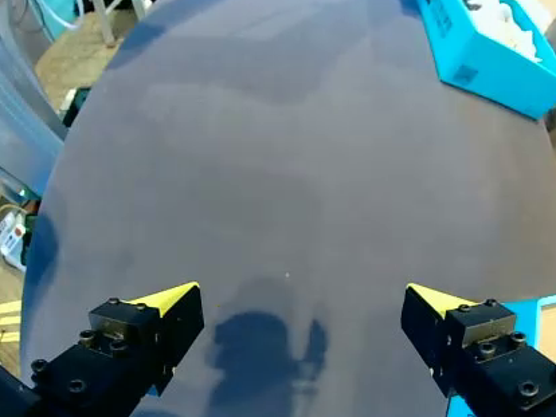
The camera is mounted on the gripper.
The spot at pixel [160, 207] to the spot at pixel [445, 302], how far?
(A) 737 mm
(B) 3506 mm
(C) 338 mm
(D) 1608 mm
C

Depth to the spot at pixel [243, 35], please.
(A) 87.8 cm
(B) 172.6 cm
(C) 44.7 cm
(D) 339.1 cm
C

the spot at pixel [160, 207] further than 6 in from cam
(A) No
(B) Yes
B

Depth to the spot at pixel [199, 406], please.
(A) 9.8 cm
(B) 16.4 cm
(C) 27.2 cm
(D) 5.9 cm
C

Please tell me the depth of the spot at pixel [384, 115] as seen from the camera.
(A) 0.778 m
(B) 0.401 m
B

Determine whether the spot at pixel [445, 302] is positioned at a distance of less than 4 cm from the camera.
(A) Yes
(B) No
B

